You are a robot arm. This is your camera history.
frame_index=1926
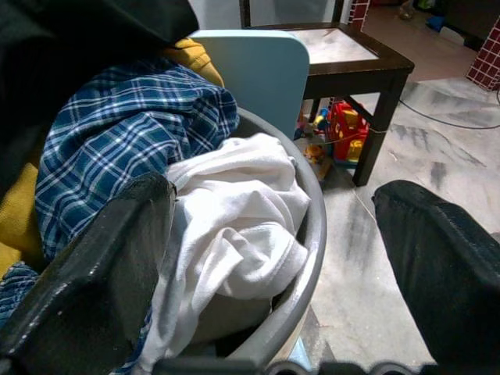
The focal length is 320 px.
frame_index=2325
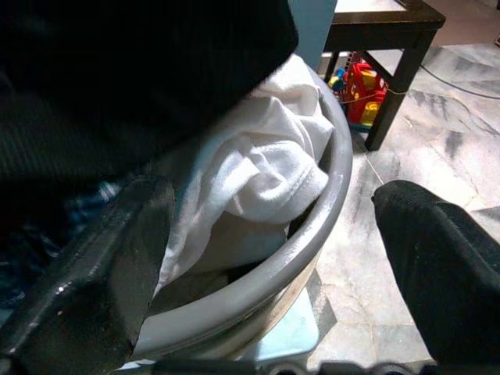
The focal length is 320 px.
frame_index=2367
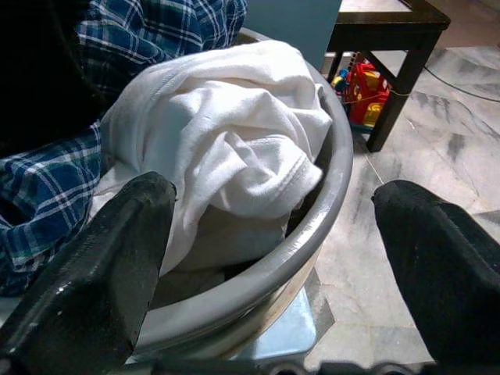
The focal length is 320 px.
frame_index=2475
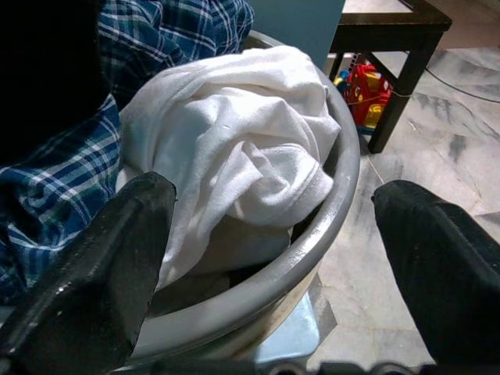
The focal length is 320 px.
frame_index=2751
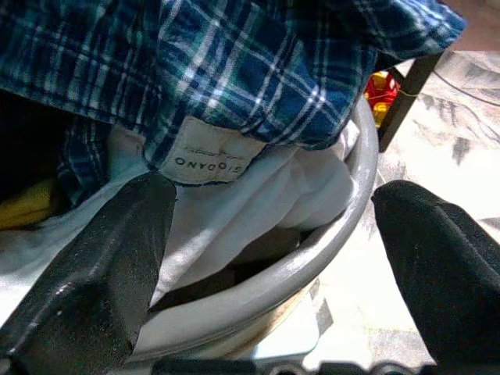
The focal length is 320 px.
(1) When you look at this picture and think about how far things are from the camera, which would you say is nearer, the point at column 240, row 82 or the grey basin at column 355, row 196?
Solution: point at column 240, row 82
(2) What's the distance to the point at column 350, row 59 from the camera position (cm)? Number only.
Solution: 11.2
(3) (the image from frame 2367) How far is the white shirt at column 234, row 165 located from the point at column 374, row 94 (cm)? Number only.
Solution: 100.5
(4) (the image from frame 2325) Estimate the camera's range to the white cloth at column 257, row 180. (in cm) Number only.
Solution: 14.7
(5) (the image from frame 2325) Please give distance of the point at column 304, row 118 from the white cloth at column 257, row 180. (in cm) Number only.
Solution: 6.5
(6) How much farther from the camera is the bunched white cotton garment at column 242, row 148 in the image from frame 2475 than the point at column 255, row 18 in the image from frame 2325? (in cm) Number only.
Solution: 3.1
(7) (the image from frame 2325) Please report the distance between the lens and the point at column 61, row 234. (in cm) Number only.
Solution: 10.7
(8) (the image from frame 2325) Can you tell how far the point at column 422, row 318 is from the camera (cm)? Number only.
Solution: 7.8
